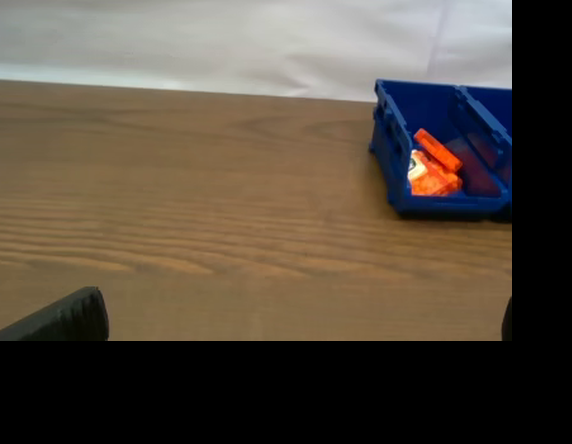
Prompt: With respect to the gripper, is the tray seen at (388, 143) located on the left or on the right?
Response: right

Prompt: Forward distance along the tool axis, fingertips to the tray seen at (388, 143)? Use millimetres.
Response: 314

